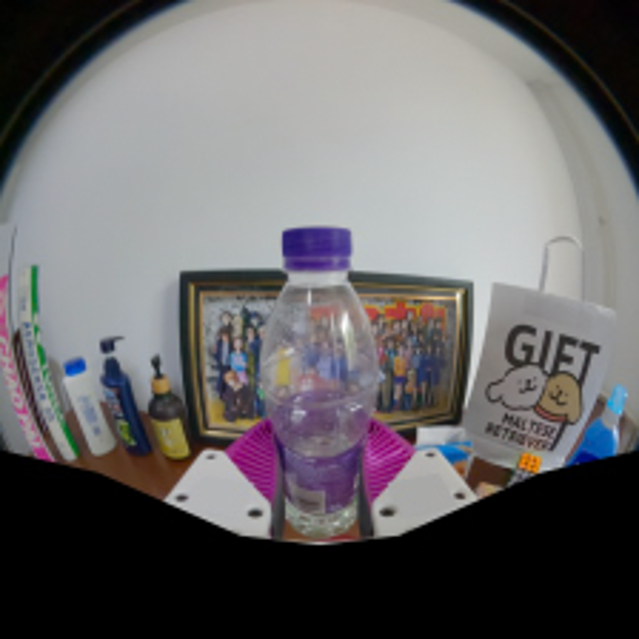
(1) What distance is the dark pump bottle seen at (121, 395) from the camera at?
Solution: 0.307 meters
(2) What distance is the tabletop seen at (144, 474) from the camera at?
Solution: 0.286 meters
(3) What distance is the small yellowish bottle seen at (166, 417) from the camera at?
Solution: 0.337 meters
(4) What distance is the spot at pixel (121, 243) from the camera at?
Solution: 0.416 meters
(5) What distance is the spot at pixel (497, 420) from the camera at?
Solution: 0.348 meters
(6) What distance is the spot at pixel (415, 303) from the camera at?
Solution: 0.485 meters
